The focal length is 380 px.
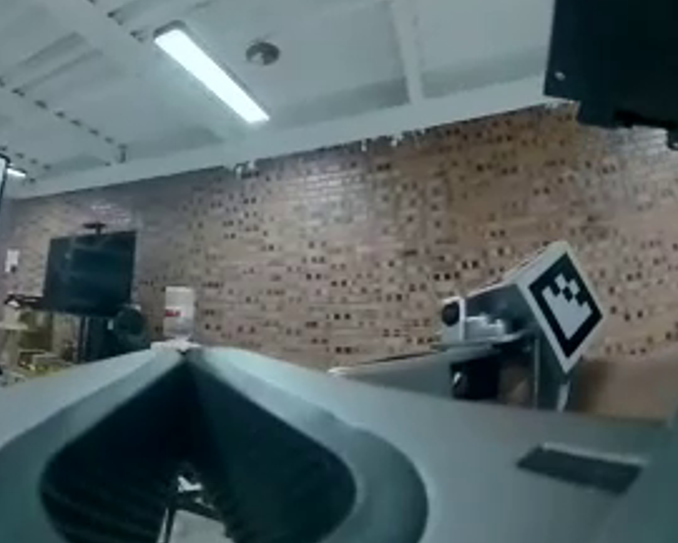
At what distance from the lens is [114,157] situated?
476.7 centimetres

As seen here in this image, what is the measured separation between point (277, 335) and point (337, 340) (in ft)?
2.044

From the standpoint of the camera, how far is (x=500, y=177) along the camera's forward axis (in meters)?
3.846

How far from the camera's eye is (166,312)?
3962 millimetres

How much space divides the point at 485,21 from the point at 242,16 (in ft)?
7.549

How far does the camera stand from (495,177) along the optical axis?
385.3cm

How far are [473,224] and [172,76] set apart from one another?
131.58 inches

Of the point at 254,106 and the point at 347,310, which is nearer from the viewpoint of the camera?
the point at 254,106

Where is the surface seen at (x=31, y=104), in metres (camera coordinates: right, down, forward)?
(-3.650, -1.867, 3.206)

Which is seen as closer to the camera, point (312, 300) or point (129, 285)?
point (129, 285)

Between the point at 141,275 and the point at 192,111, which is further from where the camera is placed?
the point at 141,275

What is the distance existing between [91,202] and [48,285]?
160.0cm

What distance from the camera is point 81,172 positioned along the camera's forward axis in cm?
487.3

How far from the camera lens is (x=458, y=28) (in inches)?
127.36

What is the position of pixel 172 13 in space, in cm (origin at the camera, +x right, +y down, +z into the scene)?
(-126.0, -208.5, 238.0)

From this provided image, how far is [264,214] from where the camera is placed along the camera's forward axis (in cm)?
423.7

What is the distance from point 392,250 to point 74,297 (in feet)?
11.535

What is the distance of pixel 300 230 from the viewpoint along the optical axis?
4.151m

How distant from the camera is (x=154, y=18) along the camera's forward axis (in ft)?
7.852

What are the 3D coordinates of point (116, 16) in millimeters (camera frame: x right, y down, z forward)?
(-1741, -2075, 2242)

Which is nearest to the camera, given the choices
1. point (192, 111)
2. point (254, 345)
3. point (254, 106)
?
point (254, 106)

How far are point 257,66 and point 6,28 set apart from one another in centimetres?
257.0

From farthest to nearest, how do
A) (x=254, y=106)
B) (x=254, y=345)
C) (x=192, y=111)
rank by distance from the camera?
(x=254, y=345), (x=192, y=111), (x=254, y=106)
